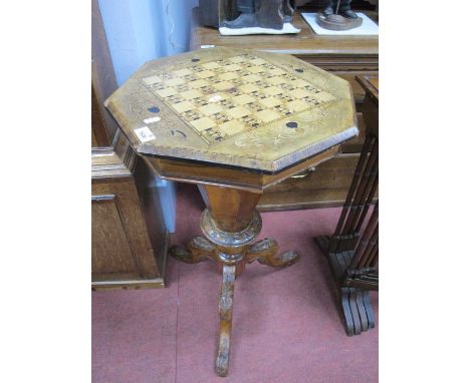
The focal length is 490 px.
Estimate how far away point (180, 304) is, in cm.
170.0
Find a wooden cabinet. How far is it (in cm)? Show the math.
Position in the image: (323, 58)
Edge pixels: (295, 14), (331, 205)
Size in pixels = √((331 − 295)² + (205 − 14)²) = 194 px
Real size ≈ 63.4 cm
Depth = focal length × real size / size in pixels = 490 × 63.4 / 194 = 160.1 cm
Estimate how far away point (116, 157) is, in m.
1.411
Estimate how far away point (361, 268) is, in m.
1.597
